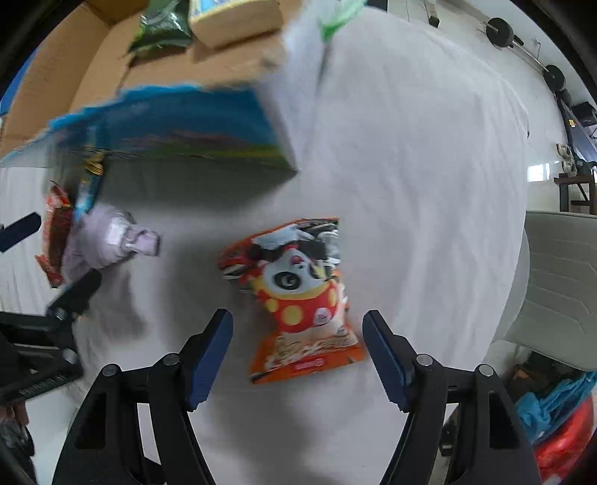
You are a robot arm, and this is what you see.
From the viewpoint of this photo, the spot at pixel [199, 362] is 0.071 m away.
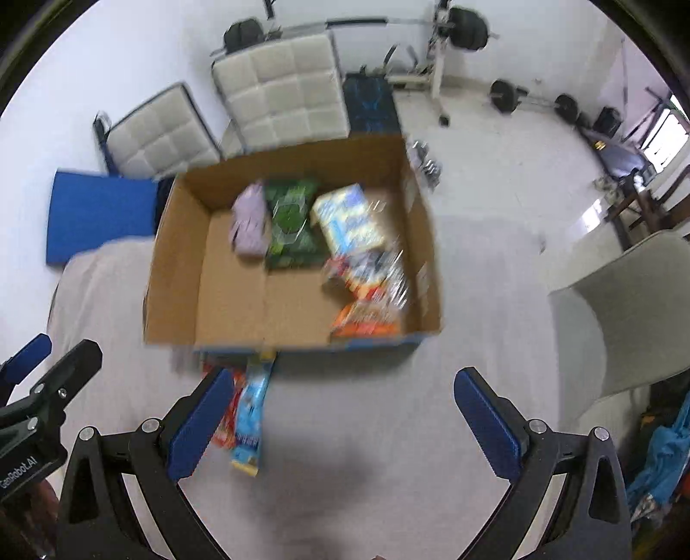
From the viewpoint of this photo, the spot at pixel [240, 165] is 0.298 m away.
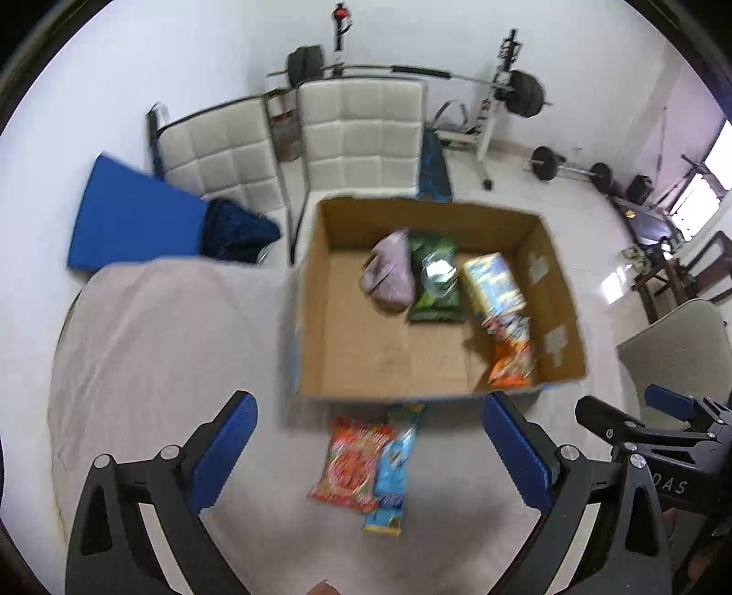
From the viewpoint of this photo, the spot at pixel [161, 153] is 0.560 m away.
